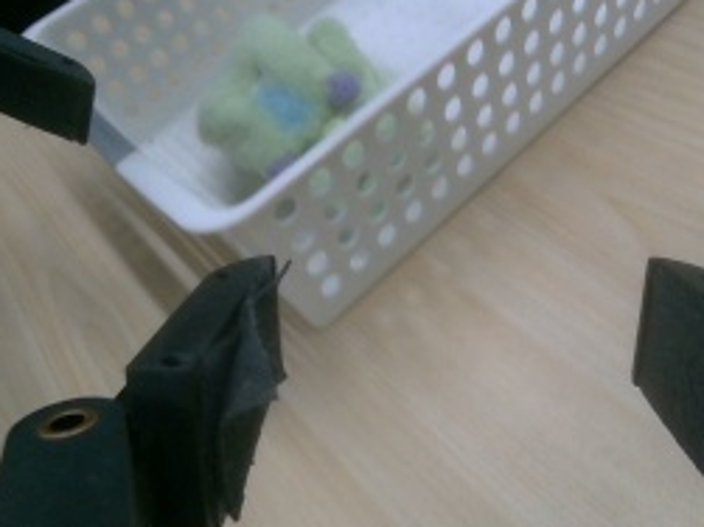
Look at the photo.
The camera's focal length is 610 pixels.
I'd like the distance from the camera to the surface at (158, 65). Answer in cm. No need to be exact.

35 cm

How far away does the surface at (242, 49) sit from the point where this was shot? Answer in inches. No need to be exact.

11 in

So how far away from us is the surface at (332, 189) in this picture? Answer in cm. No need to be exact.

21 cm

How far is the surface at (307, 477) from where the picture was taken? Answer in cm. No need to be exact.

22 cm

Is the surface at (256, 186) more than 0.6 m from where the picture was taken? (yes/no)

No

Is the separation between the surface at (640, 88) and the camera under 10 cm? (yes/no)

No

